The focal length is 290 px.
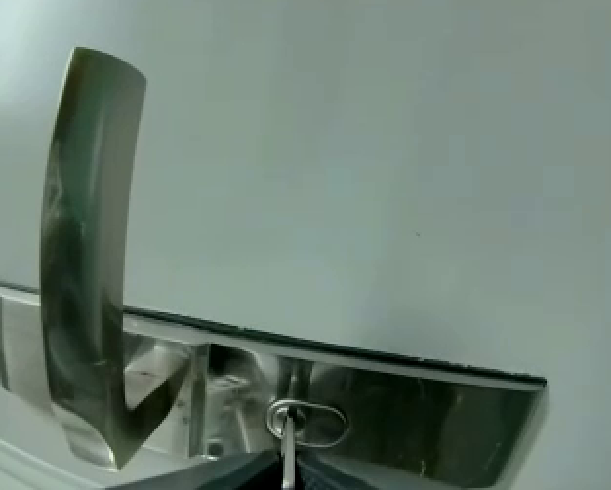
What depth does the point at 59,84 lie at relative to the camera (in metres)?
0.131

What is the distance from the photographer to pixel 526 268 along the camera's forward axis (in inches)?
5.00

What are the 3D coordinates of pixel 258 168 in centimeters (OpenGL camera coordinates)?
(-2.0, 3.3, -12.8)

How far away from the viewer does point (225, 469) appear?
7.4 centimetres

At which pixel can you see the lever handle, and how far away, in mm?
[94,282], 69 mm

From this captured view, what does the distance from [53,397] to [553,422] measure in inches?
9.44

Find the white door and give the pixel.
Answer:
(410, 116)

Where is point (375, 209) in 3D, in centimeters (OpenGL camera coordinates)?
(3.0, 1.6, -12.8)

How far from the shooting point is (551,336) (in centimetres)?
12.6

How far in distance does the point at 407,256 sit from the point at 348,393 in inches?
2.60

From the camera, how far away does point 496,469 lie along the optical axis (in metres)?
0.121

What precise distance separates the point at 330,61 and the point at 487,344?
5.93 inches

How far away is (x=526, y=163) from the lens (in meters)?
0.128

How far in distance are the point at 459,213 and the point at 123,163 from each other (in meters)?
0.138

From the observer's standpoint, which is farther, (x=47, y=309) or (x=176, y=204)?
(x=176, y=204)

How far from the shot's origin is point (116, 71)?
84 millimetres

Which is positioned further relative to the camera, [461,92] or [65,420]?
[461,92]

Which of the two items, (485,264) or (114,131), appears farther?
(485,264)

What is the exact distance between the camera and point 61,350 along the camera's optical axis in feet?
0.207

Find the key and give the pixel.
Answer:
(285, 453)

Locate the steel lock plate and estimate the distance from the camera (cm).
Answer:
[410, 407], 11.9 cm
